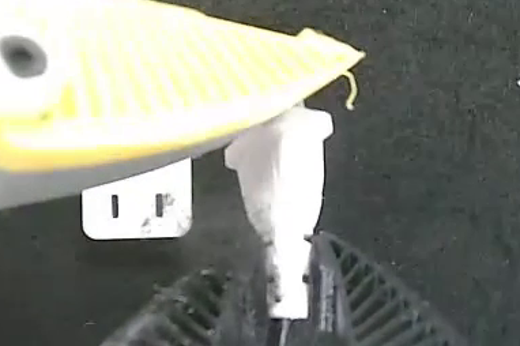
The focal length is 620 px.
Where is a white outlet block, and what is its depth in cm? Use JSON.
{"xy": [147, 206], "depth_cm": 17.3}
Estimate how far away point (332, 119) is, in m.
0.202
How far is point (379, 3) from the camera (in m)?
0.202
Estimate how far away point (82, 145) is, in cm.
7.3
